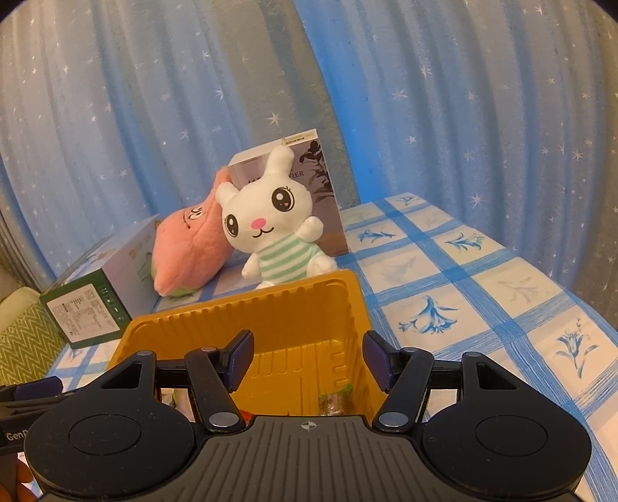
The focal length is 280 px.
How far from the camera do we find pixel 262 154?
14.90 inches

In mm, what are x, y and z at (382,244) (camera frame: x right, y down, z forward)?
(117, -35, 446)

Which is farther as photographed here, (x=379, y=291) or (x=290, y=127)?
(x=290, y=127)

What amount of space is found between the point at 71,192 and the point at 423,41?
1107 millimetres

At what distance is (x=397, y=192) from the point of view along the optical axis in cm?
63.0

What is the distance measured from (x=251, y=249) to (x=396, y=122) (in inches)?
17.04

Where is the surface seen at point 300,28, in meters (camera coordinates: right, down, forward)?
(-0.016, -0.488, 0.441)

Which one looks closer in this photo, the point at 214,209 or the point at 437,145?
the point at 214,209

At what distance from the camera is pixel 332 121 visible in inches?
21.50

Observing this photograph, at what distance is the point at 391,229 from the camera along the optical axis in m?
0.48

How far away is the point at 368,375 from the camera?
171 millimetres

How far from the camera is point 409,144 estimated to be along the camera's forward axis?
1.862ft

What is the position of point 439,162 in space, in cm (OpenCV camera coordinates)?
(28.9, -22.9, 55.9)

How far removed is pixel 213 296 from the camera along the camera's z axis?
1.518 feet

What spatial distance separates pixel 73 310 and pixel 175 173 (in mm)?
421

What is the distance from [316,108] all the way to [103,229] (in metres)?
0.76

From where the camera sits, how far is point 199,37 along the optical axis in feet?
1.61

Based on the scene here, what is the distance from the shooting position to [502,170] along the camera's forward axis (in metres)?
0.52

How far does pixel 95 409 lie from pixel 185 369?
0.115 feet

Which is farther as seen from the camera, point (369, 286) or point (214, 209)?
point (214, 209)

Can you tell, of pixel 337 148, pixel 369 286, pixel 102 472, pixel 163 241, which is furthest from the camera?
pixel 337 148

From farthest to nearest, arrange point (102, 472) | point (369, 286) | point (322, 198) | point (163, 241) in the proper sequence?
point (163, 241) > point (322, 198) > point (369, 286) > point (102, 472)

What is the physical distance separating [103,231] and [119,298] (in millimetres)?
569
